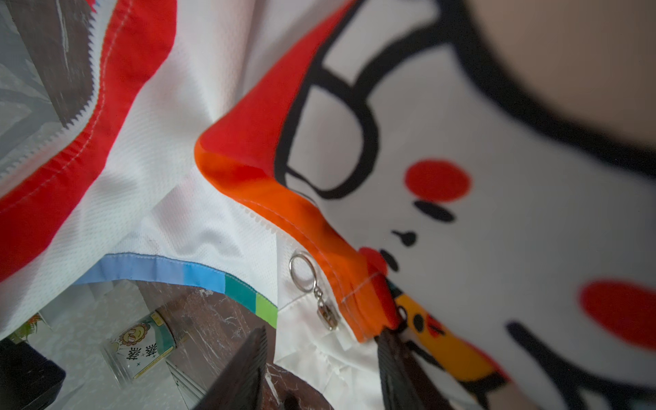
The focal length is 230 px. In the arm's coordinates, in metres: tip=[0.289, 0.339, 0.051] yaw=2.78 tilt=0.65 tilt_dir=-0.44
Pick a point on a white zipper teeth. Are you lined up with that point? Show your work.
White zipper teeth: pixel (51, 146)
Spot straight below the gripper: (342, 307)
Error right in the picture ≈ -0.153 m
Error up in the picture ≈ 0.062 m
Picture right, in the arm's axes = (cos(yaw), sin(yaw)) = (cos(2.78), sin(2.78)) = (-0.935, 0.354)
Picture up, in the arm's axes = (-sin(yaw), cos(yaw)) = (-0.354, -0.935)
Move = error right × picture right + error up × picture up = -0.153 × (-0.935, 0.354) + 0.062 × (-0.354, -0.935) = (0.121, -0.112) m
New position = tip + move = (0.289, 0.339) + (0.121, -0.112) = (0.410, 0.227) m
Length of the move = √(0.121² + (-0.112)²) = 0.165 m
Lined up (within 0.02 m)? 0.165 ≥ 0.02, so no
